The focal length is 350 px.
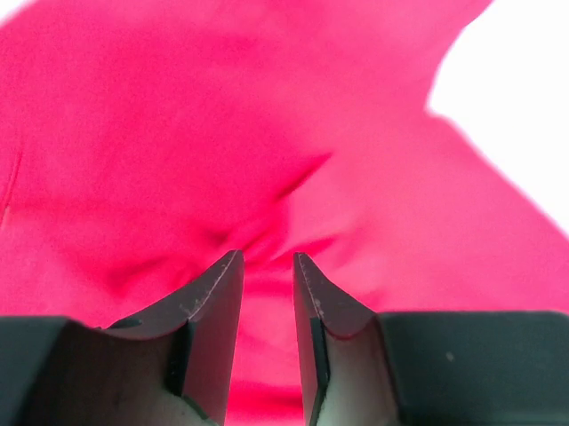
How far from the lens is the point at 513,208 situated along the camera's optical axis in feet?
1.108

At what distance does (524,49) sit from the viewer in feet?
0.932

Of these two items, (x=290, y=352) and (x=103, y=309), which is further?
(x=290, y=352)

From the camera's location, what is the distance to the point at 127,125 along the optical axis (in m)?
0.211

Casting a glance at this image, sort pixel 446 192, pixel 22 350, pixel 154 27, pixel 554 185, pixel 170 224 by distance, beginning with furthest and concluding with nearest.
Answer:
pixel 554 185 → pixel 446 192 → pixel 170 224 → pixel 154 27 → pixel 22 350

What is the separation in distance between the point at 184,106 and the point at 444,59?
0.198 metres

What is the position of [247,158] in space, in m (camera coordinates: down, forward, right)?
(-0.042, 0.240, -0.023)

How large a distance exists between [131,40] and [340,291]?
190 millimetres

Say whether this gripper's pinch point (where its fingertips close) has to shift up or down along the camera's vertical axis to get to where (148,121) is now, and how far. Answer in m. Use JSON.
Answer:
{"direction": "up", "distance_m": 0.077}

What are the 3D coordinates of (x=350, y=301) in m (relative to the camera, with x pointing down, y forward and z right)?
(0.022, 0.090, 0.018)

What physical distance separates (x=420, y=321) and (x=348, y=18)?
0.248 metres

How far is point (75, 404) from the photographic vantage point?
36mm

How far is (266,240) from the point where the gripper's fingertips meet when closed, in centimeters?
11.2

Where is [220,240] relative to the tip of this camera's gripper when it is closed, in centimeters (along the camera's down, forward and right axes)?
(-0.1, 10.3, -3.9)

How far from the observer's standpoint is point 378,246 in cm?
29.9

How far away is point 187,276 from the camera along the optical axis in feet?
0.828

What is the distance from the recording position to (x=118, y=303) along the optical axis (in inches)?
9.63

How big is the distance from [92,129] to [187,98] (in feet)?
0.195

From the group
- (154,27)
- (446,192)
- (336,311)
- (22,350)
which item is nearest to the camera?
(22,350)

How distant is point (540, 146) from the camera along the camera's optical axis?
323 mm

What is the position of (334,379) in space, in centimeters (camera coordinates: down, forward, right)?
(2.6, 5.6, 0.9)

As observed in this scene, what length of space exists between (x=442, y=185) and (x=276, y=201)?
0.150 metres

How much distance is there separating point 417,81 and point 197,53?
0.533 ft

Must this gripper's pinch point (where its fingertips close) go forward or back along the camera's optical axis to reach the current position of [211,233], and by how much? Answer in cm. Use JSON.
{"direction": "forward", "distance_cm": 9.9}

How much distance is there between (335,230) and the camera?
11.03 inches

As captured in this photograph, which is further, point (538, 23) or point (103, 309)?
point (538, 23)
